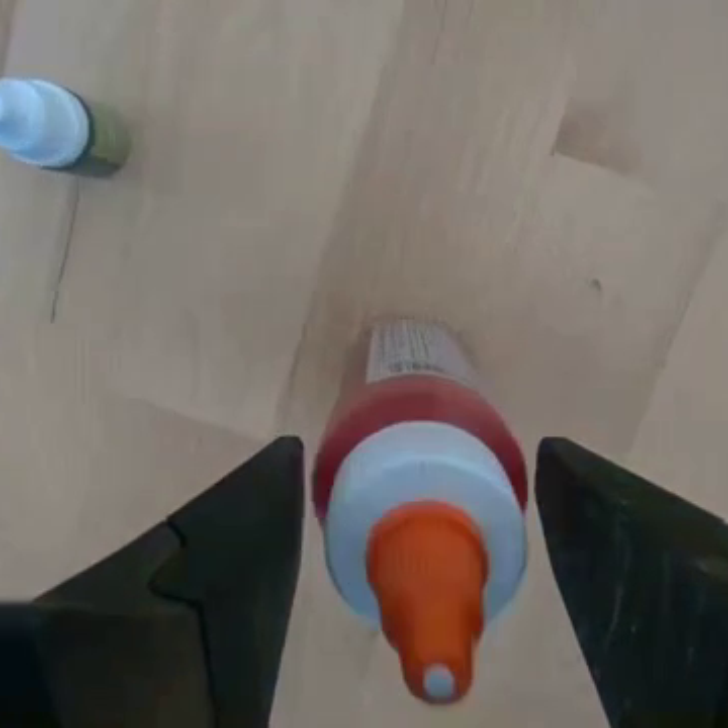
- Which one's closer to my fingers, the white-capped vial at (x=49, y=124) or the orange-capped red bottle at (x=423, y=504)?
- That would be the orange-capped red bottle.
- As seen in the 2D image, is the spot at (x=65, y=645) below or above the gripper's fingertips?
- In the 2D image, the spot at (x=65, y=645) is below the gripper's fingertips.
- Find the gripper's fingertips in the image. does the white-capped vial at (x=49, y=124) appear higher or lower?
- The white-capped vial at (x=49, y=124) is higher in the image.
